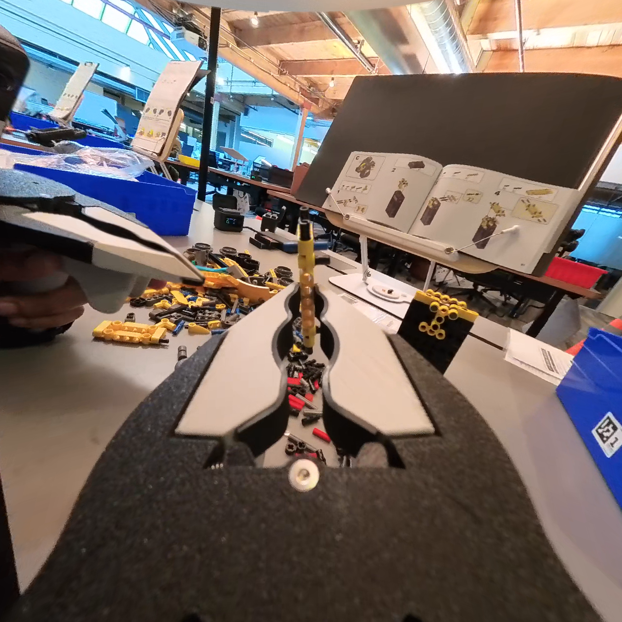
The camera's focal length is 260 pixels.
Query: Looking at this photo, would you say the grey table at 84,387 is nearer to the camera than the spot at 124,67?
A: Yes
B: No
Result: A
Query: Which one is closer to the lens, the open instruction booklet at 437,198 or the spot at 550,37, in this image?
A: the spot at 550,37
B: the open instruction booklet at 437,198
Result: B
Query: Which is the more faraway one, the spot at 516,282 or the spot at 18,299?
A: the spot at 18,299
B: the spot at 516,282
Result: B
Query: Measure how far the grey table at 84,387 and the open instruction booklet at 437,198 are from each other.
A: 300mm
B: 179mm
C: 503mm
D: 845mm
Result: C
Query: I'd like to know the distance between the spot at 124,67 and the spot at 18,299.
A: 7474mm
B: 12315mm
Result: A
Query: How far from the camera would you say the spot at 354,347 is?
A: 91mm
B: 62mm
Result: A
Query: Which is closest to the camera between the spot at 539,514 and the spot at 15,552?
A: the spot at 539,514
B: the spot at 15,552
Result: B
